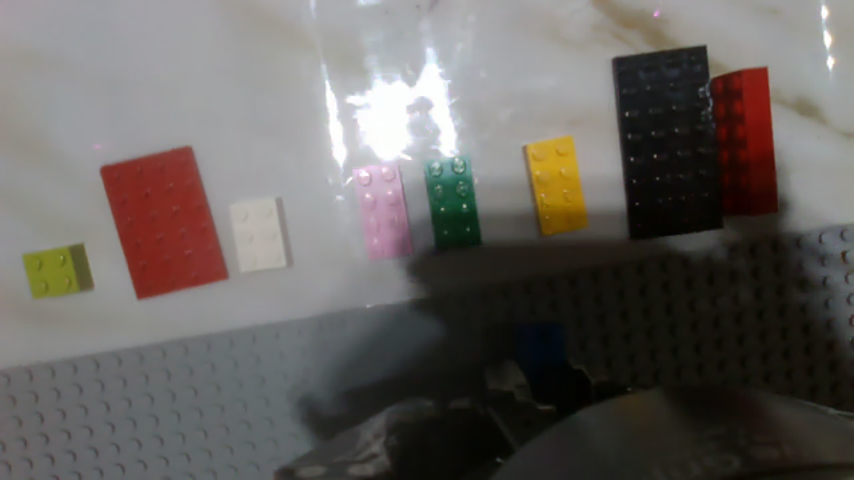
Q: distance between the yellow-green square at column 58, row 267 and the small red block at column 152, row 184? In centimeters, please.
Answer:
Around 4.1 centimeters, point to point.
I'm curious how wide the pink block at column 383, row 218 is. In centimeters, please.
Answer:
1.5 centimeters
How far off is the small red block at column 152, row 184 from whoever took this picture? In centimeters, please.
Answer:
20.7 centimeters from the camera.
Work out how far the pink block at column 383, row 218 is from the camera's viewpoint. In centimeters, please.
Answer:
20.6 centimeters.
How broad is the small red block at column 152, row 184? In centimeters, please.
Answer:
About 3.2 centimeters, judging by the image.
